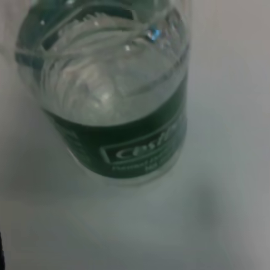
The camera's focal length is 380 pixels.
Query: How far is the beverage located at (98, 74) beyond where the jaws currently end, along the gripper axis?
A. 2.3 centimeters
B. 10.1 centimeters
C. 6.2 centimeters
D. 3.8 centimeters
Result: B
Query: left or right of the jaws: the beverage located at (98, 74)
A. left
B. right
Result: A
